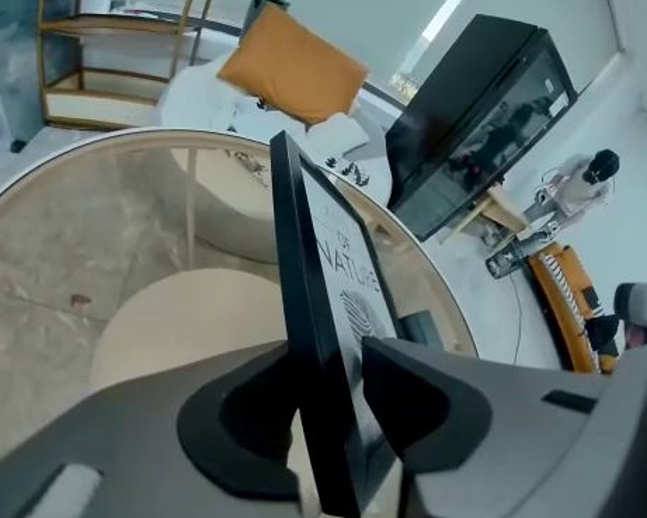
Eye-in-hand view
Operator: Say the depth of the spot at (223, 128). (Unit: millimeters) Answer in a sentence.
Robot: Seen from the camera, the spot at (223, 128) lies at a depth of 551 millimeters.
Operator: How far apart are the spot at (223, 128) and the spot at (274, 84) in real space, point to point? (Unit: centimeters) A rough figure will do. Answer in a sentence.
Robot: The segment joining the spot at (223, 128) and the spot at (274, 84) has a length of 28 centimeters.
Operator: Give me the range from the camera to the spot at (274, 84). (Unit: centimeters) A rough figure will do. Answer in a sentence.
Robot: The camera is separated from the spot at (274, 84) by 62 centimeters.
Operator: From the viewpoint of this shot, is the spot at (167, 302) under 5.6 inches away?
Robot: No.
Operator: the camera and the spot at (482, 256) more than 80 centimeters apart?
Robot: Yes.
